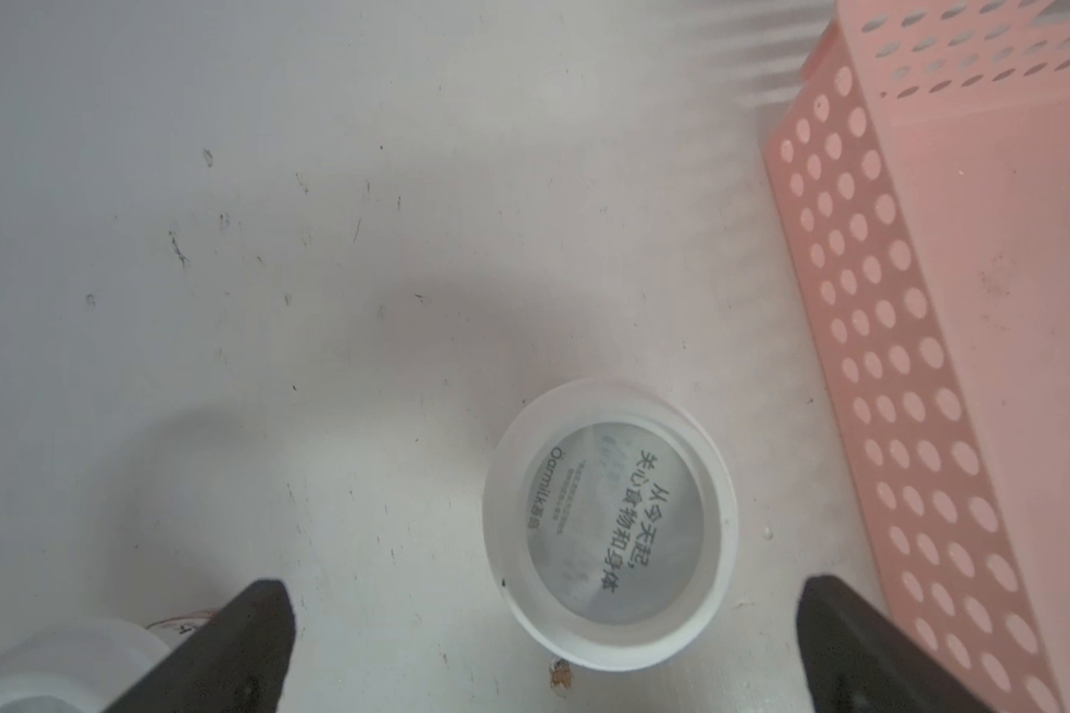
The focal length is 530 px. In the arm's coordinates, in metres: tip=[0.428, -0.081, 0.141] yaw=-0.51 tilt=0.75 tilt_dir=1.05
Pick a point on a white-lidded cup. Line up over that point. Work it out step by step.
White-lidded cup: at (610, 522)
Going straight down, the gripper lands at: (513, 539)
Gap right in the image ≈ 0.027 m
Gap up in the image ≈ 0.003 m
Image right, in the arm's axes = (cos(yaw), sin(yaw)) = (cos(-0.51), sin(-0.51)) = (0.873, -0.488)
Image up, in the arm's axes = (-sin(yaw), cos(yaw)) = (0.488, 0.873)
Move = gap right * image right + gap up * image up = 0.027 * (0.873, -0.488) + 0.003 * (0.488, 0.873) = (0.025, -0.011) m
New position = tip + move = (0.428, -0.081) + (0.025, -0.011) = (0.453, -0.092) m
Distance to move = sqrt(0.025^2 + (-0.011)^2) = 0.027 m
Lined up to begin with (within 0.02 m)? 0.027 >= 0.02, so no
